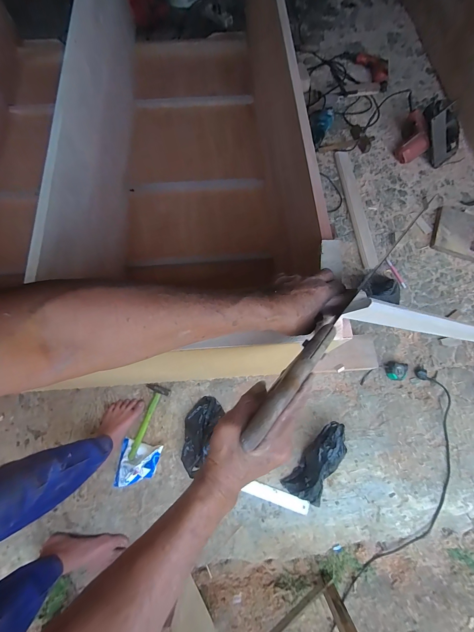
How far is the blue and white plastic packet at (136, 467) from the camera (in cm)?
88.8
